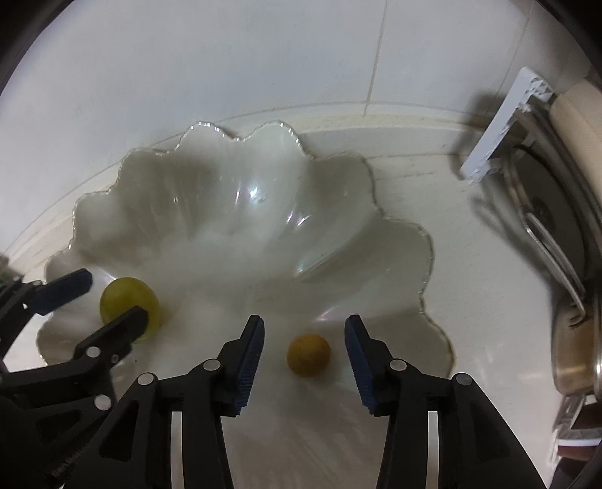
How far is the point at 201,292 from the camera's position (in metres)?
0.16

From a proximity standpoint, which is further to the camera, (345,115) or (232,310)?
(345,115)

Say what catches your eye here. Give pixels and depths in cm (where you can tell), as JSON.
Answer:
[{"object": "scalloped white glass bowl", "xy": [241, 211]}, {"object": "small orange fruit", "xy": [309, 354], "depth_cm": 12.7}]

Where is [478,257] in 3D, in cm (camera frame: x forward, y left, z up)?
(18.6, -17.4, 0.1)

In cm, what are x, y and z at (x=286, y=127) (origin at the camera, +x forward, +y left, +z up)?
(14.3, 1.3, 9.0)

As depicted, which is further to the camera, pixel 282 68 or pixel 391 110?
pixel 391 110

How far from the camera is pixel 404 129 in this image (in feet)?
0.65

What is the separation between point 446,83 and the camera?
0.15m

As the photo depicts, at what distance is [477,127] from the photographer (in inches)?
8.24

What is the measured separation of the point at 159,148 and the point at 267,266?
0.14m

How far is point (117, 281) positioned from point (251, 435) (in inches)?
5.56

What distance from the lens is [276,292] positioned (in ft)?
0.53

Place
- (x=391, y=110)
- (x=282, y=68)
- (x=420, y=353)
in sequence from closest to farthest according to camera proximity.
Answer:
(x=420, y=353), (x=282, y=68), (x=391, y=110)

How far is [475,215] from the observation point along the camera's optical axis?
20.5 centimetres

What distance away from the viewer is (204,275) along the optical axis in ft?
0.55

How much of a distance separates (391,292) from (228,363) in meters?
0.09

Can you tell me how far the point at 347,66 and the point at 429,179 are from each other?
149mm

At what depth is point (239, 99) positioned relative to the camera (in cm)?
14.8
